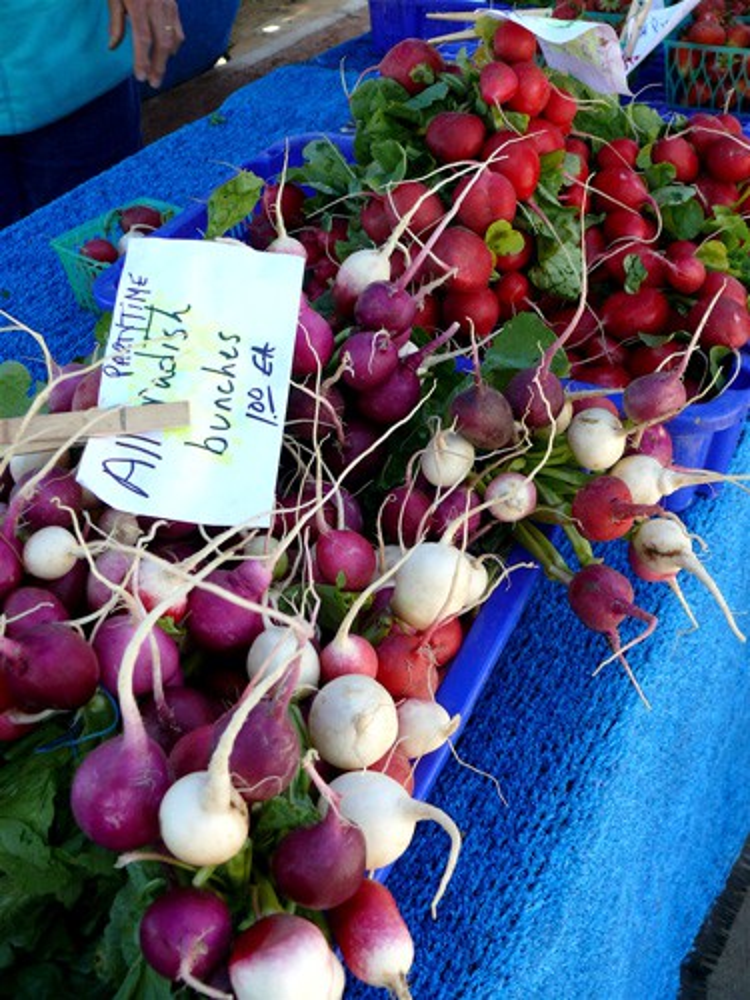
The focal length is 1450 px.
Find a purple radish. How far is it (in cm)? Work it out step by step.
Position in the image: (147, 659)
Endpoints: (97, 633), (181, 679)
Size in pixels = √((181 - 97)² + (679 - 633)²) = 96 px
True size ≈ 3.9 cm
Distance = focal length · true size / size in pixels = 1450 · 3.9 / 96 = 58.9 cm
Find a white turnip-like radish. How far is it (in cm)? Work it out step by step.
Position in the image: (213, 793)
Endpoints: (187, 863), (301, 629)
Size in pixels = √((301 - 187)² + (863 - 629)²) = 260 px
True size ≈ 9.0 cm
Distance = focal length · true size / size in pixels = 1450 · 9.0 / 260 = 50.2 cm
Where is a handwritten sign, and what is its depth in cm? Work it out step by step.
Position in the image: (207, 367)
Endpoints: (179, 519), (219, 243)
Size in pixels = √((219 - 179)² + (519 - 243)²) = 279 px
True size ≈ 12.7 cm
Distance = focal length · true size / size in pixels = 1450 · 12.7 / 279 = 66.0 cm
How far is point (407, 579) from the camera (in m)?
0.63
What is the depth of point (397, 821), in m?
0.55
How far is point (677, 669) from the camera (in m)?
0.74
